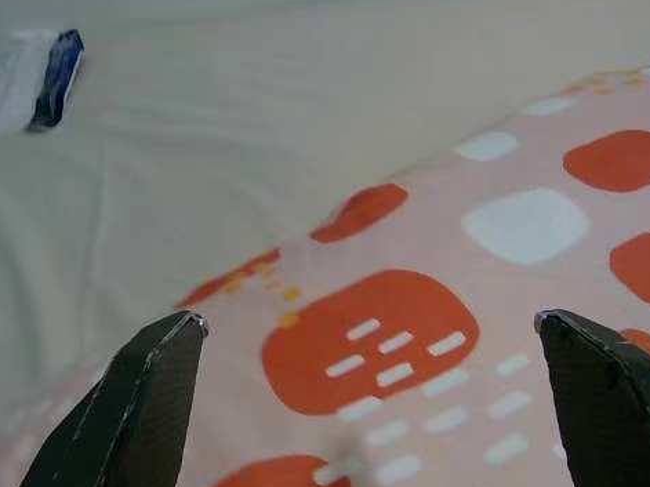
Q: Does the spot at pixel (331, 388) appear deeper in the image than the spot at pixel (599, 175)?
A: no
Q: For this image, determine the depth of the spot at pixel (97, 65). Use meters.
A: 0.738
Q: distance from camera to the spot at pixel (384, 235) in meters?
A: 0.289
Q: nearer the camera? the spot at pixel (391, 425) or the spot at pixel (287, 282)
A: spot at pixel (391, 425)
